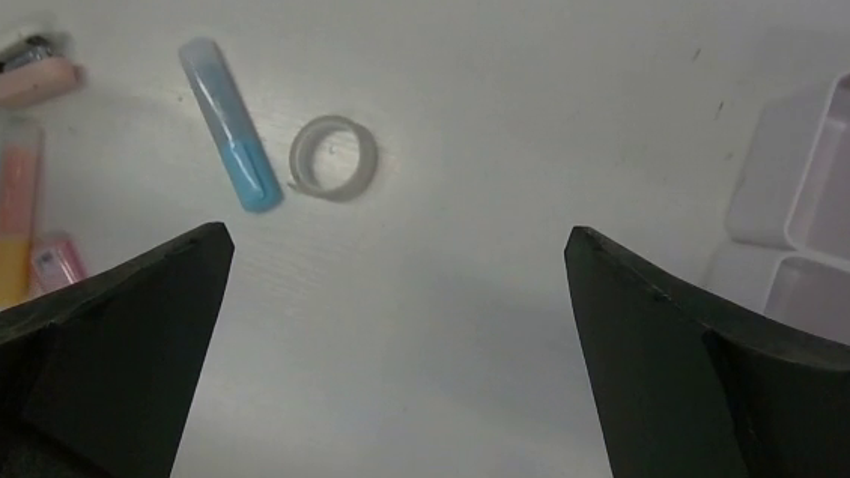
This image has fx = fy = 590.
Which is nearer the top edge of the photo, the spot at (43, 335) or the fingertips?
the fingertips
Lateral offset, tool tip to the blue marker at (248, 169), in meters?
0.100m to the left
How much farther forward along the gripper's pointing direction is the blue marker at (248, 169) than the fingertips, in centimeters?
around 15.1cm
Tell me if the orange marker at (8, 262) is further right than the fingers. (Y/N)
N
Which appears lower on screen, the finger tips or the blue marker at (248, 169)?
the finger tips
